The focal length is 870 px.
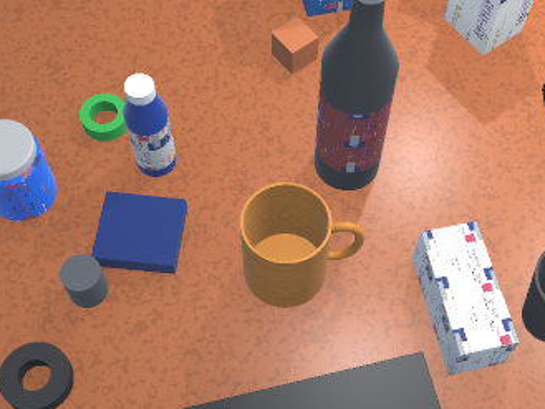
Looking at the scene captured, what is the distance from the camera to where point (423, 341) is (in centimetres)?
90.1

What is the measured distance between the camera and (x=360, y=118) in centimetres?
86.4

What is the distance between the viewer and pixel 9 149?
35.43 inches

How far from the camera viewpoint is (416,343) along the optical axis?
2.954 feet

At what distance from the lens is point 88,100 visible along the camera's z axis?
1.028m

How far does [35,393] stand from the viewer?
85.9 centimetres

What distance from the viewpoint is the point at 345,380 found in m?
0.849

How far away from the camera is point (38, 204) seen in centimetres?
95.4

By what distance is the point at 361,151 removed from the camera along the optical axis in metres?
0.919
